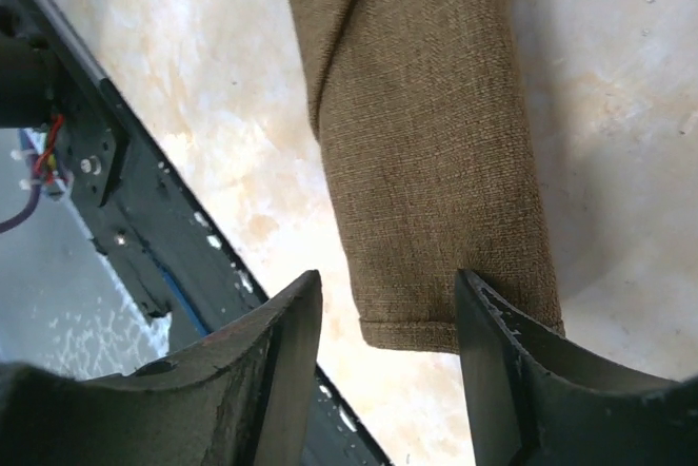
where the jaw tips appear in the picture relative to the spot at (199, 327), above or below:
above
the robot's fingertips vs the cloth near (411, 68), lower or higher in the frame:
lower
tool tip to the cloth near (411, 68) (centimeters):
7
